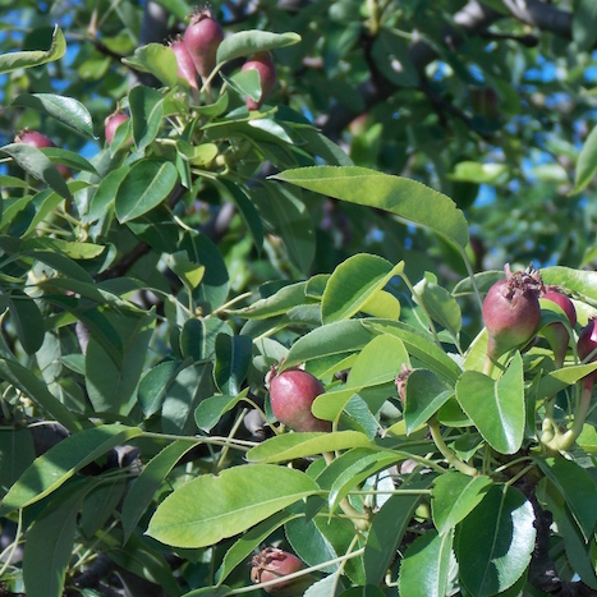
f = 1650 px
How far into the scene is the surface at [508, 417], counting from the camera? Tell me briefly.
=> 59.4 centimeters.
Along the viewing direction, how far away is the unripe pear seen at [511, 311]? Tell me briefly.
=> Around 63.0 centimeters.
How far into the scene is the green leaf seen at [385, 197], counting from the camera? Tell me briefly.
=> 62.6 centimeters or so.
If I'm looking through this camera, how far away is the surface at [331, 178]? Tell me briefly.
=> Approximately 61.4 centimeters.
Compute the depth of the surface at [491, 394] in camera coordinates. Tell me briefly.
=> Somewhere near 61.1 centimeters.
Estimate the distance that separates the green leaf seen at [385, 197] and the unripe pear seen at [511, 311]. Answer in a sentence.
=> My estimate is 6.5 centimeters.
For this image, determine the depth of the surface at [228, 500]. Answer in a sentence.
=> I'd estimate 63.1 centimeters.
